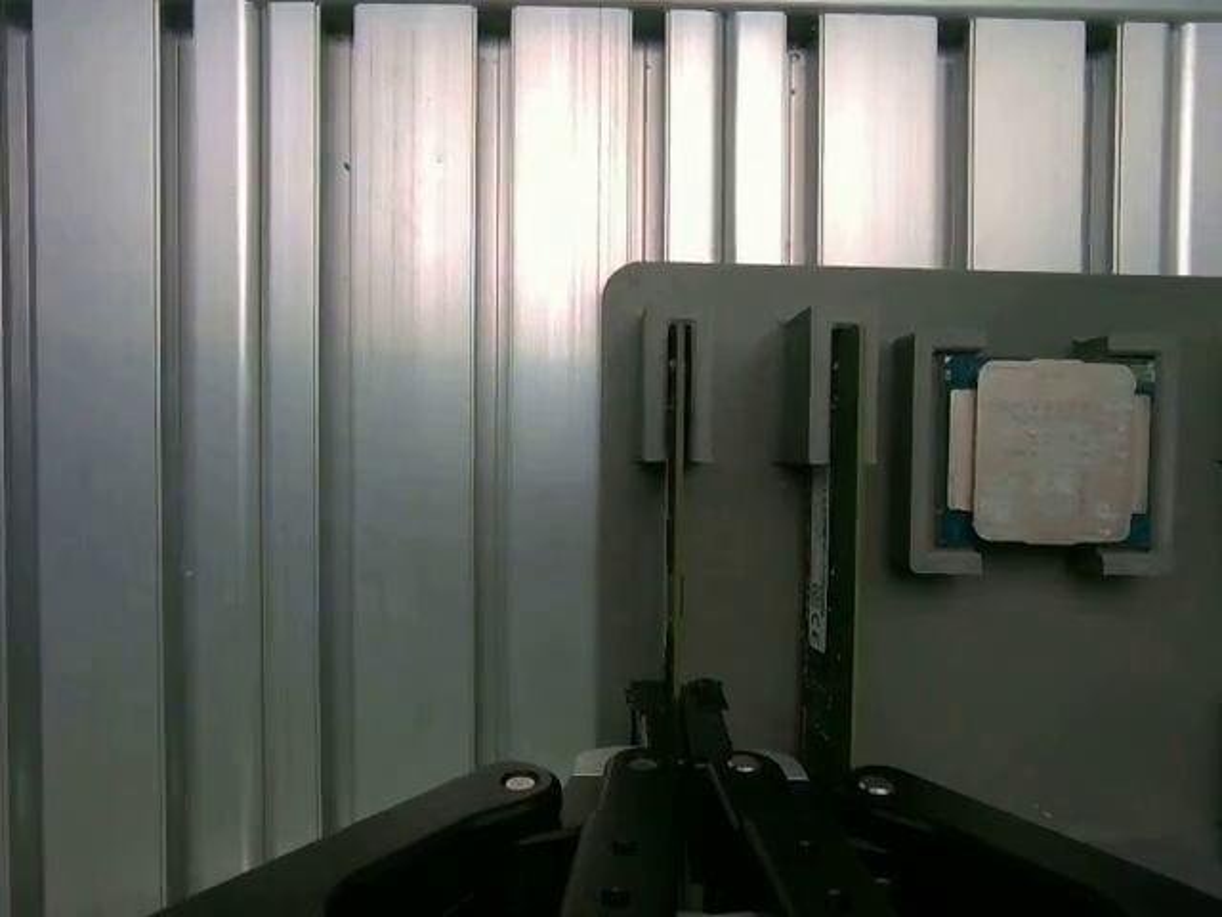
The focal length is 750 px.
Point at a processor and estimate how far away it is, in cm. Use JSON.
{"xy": [1053, 451], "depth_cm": 17.4}
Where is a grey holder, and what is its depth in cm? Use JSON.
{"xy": [747, 572], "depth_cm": 18.6}
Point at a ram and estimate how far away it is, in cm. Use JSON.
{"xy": [674, 495], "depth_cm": 17.1}
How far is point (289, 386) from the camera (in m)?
0.19
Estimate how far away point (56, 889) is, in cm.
19.0
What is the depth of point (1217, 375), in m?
0.19
